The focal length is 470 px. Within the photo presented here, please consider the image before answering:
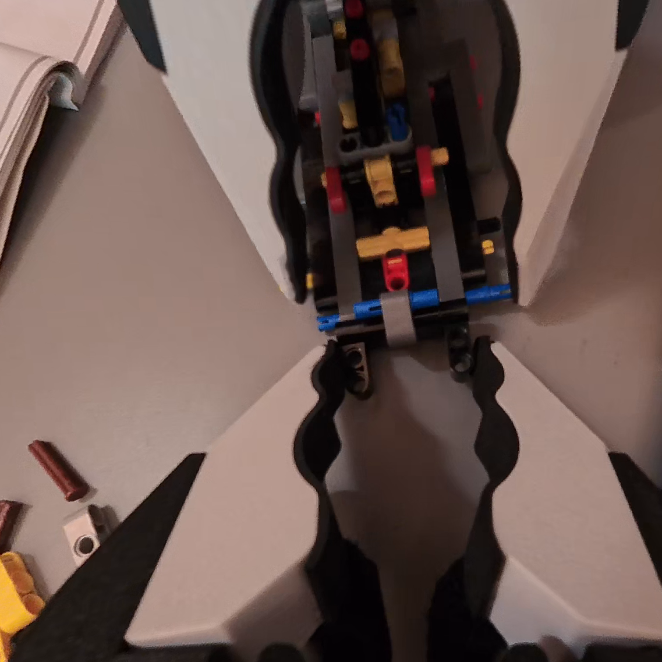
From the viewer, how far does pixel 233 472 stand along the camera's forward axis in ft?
0.296

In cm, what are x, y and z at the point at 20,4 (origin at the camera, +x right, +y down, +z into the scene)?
(-12.0, -12.8, 24.0)

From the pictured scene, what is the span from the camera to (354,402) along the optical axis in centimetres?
15.0

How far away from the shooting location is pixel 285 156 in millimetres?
120

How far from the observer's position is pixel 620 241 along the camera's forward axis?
15.2 cm

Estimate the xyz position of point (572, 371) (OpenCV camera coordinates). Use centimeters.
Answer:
(7.8, 1.3, 13.9)

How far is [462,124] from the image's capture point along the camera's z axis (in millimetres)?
170

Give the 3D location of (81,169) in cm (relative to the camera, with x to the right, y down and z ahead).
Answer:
(-8.9, -5.7, 20.7)

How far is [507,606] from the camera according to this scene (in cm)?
6.1

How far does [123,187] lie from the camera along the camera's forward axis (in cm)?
20.0

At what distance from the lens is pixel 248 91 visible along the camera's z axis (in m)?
0.113

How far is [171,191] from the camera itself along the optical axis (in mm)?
195
